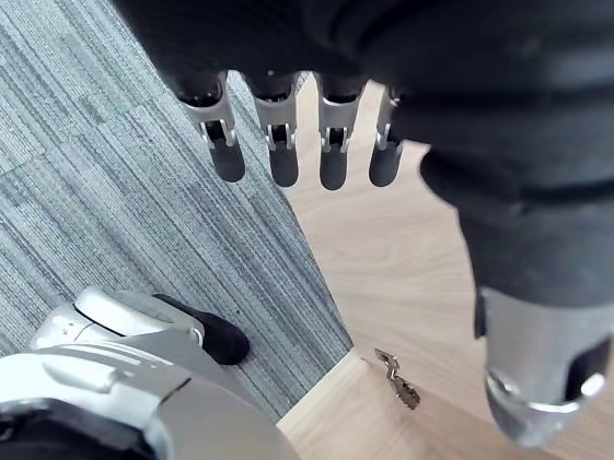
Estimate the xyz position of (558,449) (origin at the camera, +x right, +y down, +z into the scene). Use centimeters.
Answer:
(21.6, 18.9, 26.9)

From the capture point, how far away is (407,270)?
1.174ft

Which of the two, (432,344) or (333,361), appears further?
(333,361)

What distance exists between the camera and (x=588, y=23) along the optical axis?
0.036m

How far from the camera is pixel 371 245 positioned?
1.330 feet

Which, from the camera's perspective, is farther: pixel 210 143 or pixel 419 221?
pixel 419 221

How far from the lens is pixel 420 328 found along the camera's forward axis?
38.3 cm

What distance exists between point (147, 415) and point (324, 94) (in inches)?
5.25

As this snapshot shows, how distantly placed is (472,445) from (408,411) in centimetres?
15.6

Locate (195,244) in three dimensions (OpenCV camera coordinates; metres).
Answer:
(-0.193, 0.025, 0.590)

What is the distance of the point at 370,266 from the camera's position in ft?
1.414

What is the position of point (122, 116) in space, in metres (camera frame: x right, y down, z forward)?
(-0.303, -0.187, 0.574)

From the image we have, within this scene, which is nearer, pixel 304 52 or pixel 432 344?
pixel 304 52

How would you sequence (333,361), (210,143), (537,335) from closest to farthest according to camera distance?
(537,335), (210,143), (333,361)

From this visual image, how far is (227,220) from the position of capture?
2.010ft

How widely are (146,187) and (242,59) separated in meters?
0.563

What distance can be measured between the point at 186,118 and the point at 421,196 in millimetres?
476

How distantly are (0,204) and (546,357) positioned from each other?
0.665 m

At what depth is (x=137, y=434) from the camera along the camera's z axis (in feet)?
0.357

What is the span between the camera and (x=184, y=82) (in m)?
0.104

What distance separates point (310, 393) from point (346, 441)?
10.1 centimetres

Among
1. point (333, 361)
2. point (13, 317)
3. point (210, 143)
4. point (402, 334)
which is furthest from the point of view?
point (333, 361)

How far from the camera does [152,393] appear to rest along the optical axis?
0.120 metres
